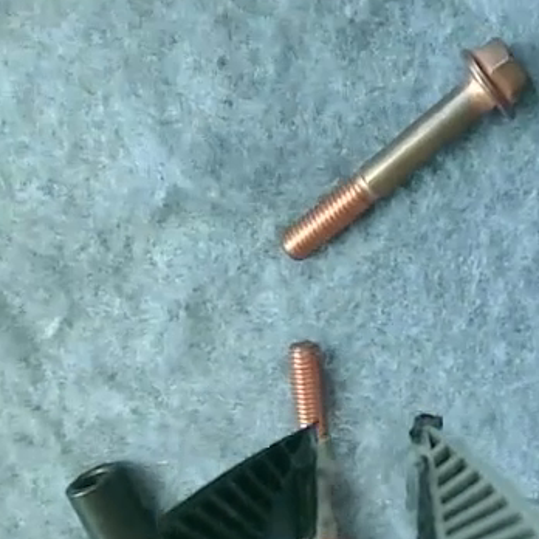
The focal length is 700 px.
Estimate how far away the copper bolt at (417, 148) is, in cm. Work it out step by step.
Real span ≈ 6.7 cm
Edge pixels: (318, 248), (511, 55)
Apparent span = sqrt((511 - 318)^2 + (248 - 55)^2) = 273 px
Depth = focal length * real span / apparent span = 700 * 6.7 / 273 = 17.2 cm
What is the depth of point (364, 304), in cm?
19.6
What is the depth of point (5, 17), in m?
0.188
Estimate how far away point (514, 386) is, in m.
0.197
